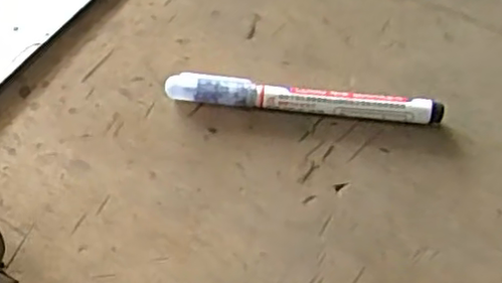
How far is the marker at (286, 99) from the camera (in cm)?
35.0
